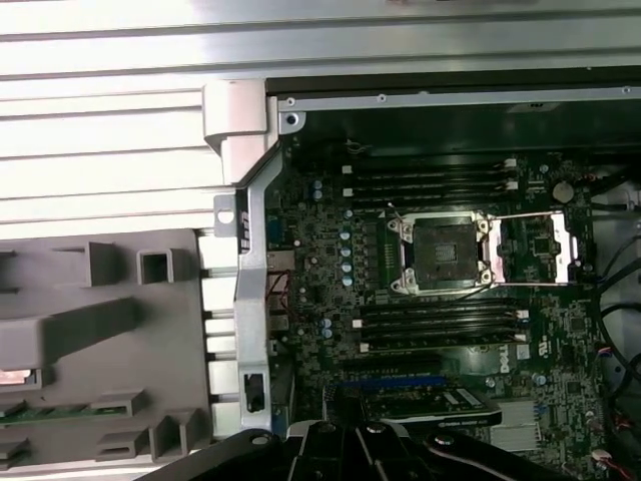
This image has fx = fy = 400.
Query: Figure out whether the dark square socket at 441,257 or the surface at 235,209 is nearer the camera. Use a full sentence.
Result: Measured from the camera, the closer of the surface at 235,209 and the dark square socket at 441,257 is the surface at 235,209.
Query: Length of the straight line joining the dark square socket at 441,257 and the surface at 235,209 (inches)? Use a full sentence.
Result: The actual distance between the dark square socket at 441,257 and the surface at 235,209 is close to 8.3 in.
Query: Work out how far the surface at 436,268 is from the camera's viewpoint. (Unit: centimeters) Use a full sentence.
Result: The z-distance from the camera to the surface at 436,268 is 36.2 cm.
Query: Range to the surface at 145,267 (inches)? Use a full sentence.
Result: The z-distance from the camera to the surface at 145,267 is 13.4 in.
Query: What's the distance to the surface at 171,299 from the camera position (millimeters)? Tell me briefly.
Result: The depth of the surface at 171,299 is 373 mm.
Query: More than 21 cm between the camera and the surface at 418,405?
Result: yes
